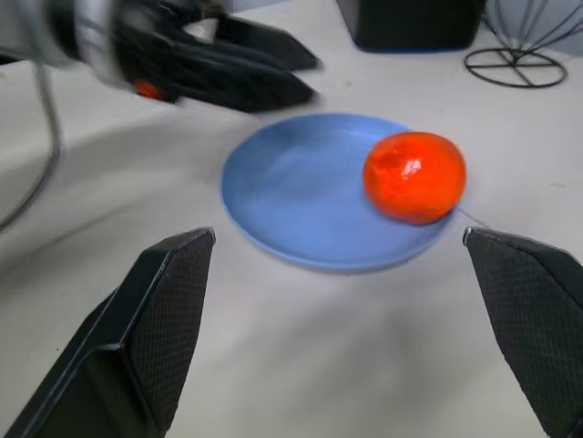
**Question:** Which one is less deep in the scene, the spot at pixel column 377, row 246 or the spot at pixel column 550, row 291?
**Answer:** spot at pixel column 550, row 291

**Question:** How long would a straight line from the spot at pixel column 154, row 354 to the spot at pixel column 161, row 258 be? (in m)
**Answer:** 0.019

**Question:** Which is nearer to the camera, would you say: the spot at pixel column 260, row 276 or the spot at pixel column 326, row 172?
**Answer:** spot at pixel column 260, row 276

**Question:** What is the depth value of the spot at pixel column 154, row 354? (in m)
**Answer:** 0.066

